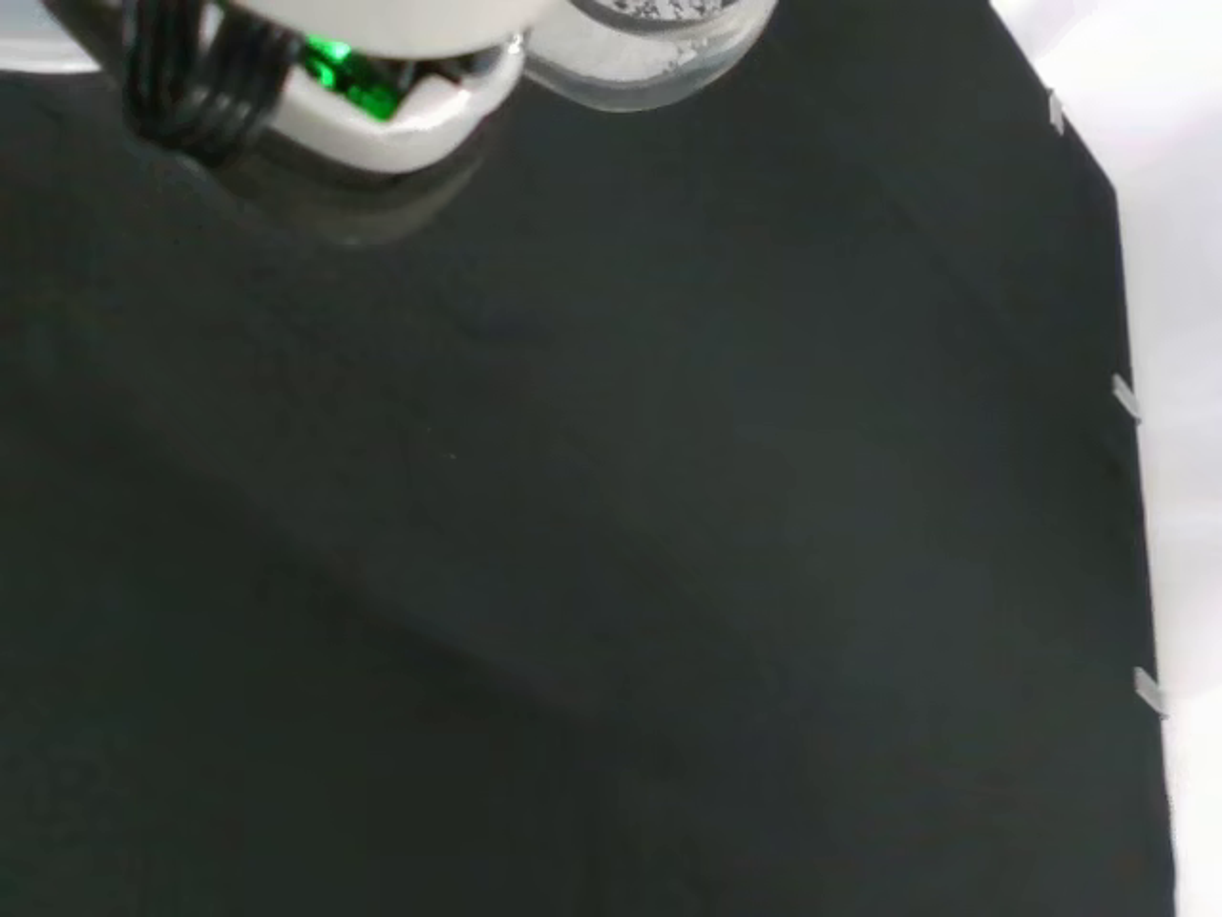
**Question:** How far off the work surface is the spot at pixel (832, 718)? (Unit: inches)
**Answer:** around 0.0 inches

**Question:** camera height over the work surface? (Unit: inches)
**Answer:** around 11.4 inches

